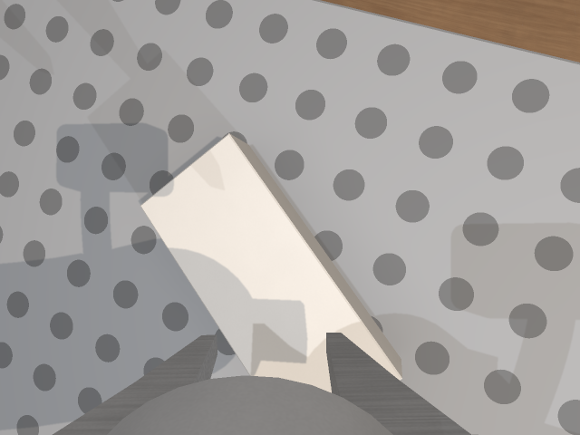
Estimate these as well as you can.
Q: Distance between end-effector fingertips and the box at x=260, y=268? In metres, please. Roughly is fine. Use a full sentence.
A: The distance separating the box at x=260, y=268 from the fingertips is 0.05 metres.
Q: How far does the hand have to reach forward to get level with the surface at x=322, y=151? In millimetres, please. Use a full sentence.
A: The approach-axis offset between the TCP and the surface at x=322, y=151 is 92 millimetres.
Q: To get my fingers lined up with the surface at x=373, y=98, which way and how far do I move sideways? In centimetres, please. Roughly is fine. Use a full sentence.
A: With respect to the gripper tips, the lateral displacement of the surface at x=373, y=98 is 5 centimetres to the right.
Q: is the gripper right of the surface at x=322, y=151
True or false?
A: False
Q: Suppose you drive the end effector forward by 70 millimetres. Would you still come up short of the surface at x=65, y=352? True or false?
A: True
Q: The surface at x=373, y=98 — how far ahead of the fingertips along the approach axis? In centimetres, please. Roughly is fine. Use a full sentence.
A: Ignoring sideways offset, the surface at x=373, y=98 is ahead of the fingertips along the gripper's axis by 9 centimetres.
